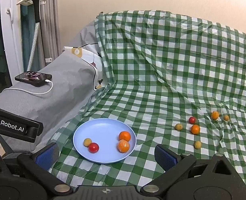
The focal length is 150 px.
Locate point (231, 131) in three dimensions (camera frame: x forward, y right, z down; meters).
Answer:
(0.519, 0.476, 0.124)

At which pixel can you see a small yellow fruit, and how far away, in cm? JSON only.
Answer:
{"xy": [87, 142], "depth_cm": 43.4}

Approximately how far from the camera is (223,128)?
536mm

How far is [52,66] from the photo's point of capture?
23.26 inches

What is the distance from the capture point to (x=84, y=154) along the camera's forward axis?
407mm

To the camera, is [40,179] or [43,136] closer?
[40,179]

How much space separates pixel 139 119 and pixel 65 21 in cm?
96.7

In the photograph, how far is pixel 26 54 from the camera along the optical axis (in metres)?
0.89

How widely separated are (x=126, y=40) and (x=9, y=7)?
3.085 feet

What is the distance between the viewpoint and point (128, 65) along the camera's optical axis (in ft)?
2.61

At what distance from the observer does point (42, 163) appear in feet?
0.28

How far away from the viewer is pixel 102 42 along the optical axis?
75.5 cm

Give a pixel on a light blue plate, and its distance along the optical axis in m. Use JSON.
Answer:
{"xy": [100, 124], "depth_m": 0.527}

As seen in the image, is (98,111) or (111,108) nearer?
(98,111)

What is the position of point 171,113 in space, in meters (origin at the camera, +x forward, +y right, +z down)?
(0.622, 0.210, 0.057)

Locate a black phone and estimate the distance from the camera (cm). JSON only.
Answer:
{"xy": [33, 78], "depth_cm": 46.3}

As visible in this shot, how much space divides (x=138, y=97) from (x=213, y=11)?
0.71 meters

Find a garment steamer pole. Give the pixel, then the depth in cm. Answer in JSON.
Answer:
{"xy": [34, 30], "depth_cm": 72.3}

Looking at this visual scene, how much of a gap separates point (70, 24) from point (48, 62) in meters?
0.36

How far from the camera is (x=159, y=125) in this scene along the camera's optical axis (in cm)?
56.1
